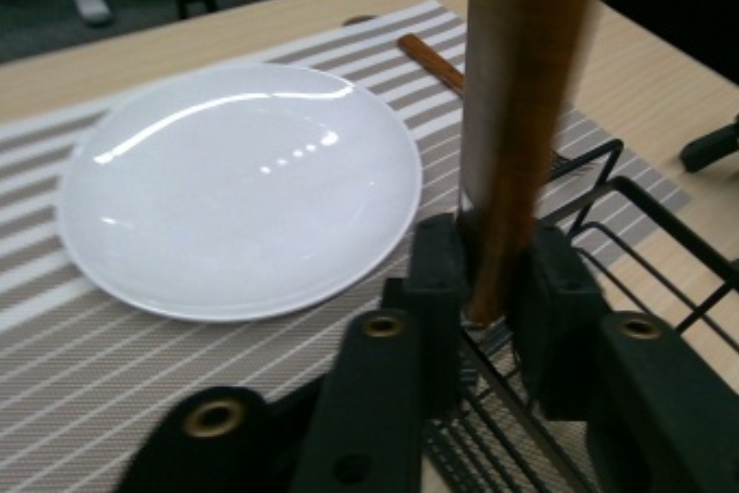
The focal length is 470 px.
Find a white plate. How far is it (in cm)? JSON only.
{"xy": [240, 192], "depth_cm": 28.1}
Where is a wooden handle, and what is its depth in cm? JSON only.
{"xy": [418, 51], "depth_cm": 38.4}
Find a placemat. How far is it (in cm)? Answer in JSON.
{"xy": [94, 363], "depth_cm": 21.7}
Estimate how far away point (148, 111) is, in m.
0.299
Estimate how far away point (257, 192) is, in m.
0.283
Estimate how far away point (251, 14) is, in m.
0.404
